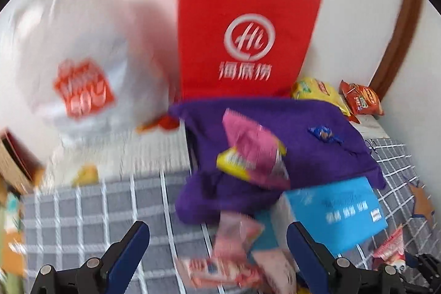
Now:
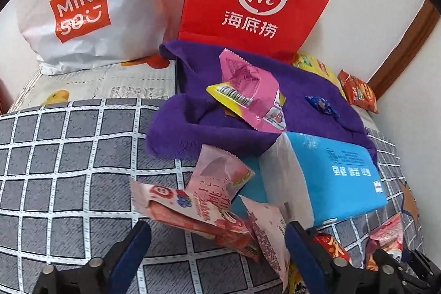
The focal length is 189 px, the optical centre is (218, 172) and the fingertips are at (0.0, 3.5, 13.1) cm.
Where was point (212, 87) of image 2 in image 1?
[221, 157]
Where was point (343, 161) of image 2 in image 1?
[338, 204]
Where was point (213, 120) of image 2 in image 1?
[227, 182]
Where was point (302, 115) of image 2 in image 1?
[306, 151]
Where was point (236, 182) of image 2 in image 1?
[250, 239]
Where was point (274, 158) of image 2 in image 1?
[279, 214]
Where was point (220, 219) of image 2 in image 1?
[238, 275]
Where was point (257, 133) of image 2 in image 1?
[264, 194]
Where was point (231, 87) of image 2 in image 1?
[238, 152]
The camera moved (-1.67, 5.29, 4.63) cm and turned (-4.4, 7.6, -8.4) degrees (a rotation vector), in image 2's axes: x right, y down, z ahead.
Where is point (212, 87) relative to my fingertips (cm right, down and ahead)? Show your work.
Same point in image 1: (221, 157)
Lens distortion: too large to triangulate
Depth by eye ≈ 18.4 cm
Right of the camera ≈ -0.6 cm
Down from the camera ≈ -9.0 cm
From the fingertips = (right, down, depth) − fingertips = (-0.6, -9.0, 18.4) − (0.0, 3.5, 13.1) = (-0.6, -12.5, 5.3) cm
Between the fingers? no
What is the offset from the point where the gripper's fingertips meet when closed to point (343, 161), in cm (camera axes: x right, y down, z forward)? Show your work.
Same point in image 1: (338, 204)
Lens distortion: significant, but it mostly cancels in the depth
Corrected for the turn = (338, 204) rotated by (4.4, -7.6, 8.4) degrees = (300, 202)
Shift in x = 300 − 343 = -43 px
Pixels from centre = 300 − 218 = 82 px
Depth = (focal length × move right − pixels from centre × move ahead) ÷ shift = (189 × (-1.67) − 82 × 4.63) ÷ (-43) = (-315.63 − 379.66) ÷ (-43) = -695.29 ÷ (-43) = 16.2 cm
Right of the camera ≈ 12.8 cm
Down from the camera ≈ -1.2 cm
From the fingertips = (right, down, depth) − fingertips = (12.8, -1.2, 16.2) − (0.0, 3.5, 13.1) = (12.8, -4.7, 3.1) cm
Between the fingers? no
